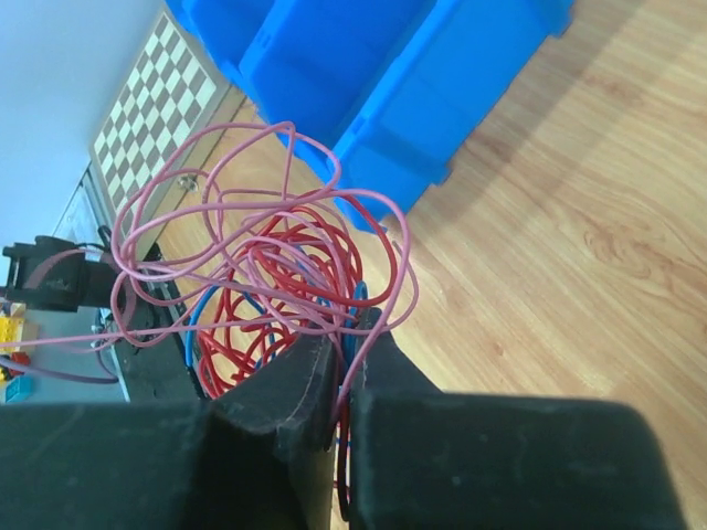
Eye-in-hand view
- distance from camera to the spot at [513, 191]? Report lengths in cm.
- 34.4 cm
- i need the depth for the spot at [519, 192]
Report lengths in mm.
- 341 mm
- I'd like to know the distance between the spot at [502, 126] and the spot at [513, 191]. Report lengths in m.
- 0.054 m
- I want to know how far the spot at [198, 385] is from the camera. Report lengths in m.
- 0.556 m
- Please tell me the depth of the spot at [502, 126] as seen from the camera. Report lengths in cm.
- 35.8 cm
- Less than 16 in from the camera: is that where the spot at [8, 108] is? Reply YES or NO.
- NO
